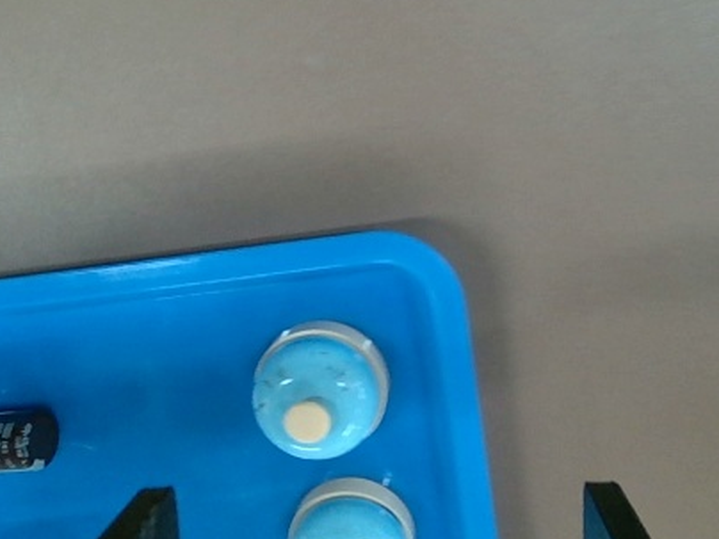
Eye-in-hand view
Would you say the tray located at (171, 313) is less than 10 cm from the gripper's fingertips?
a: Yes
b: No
b
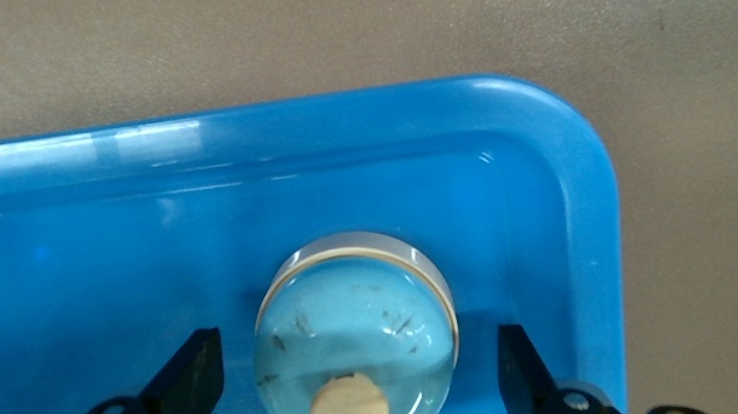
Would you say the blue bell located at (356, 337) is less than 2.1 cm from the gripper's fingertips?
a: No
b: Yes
a
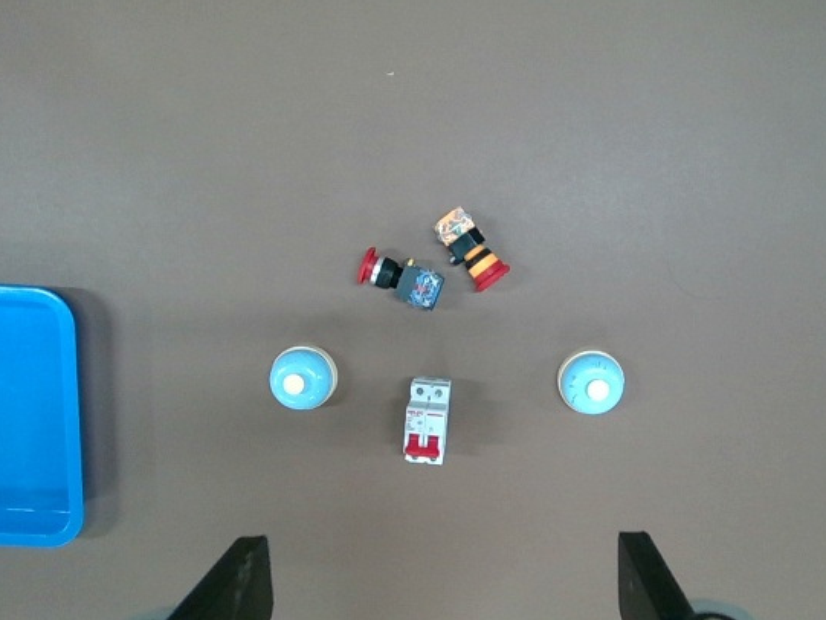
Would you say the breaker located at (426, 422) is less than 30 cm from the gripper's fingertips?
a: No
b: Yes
a
